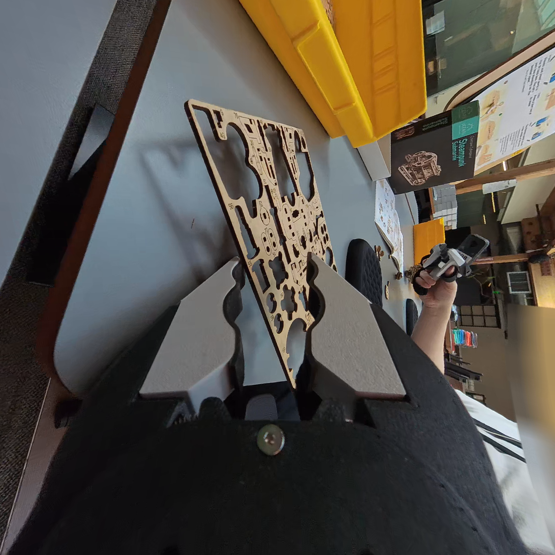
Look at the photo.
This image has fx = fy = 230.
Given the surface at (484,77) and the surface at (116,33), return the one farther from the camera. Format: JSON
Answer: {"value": "surface at (484,77)"}
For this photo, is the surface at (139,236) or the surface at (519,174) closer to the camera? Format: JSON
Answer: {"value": "surface at (139,236)"}
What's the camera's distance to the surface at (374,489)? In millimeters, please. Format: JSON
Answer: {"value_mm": 43}
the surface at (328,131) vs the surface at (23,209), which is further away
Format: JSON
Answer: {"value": "surface at (328,131)"}
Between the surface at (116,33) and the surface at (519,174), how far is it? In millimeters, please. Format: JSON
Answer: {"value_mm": 5727}
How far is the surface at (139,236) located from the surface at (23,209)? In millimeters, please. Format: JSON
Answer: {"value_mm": 36}
